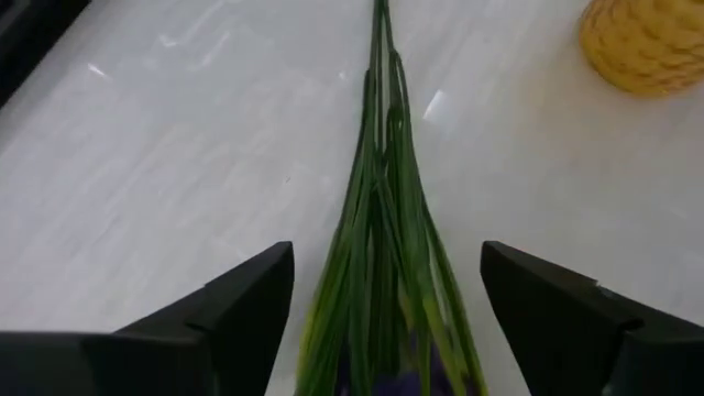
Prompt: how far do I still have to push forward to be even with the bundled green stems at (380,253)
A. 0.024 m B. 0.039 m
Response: A.

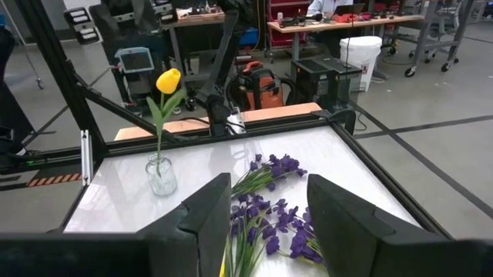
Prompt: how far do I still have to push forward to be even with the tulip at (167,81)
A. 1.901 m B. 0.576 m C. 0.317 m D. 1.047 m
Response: C.

